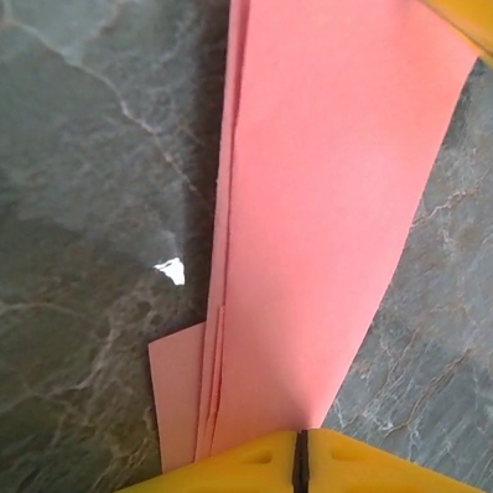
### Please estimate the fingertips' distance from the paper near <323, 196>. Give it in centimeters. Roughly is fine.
5 centimeters.

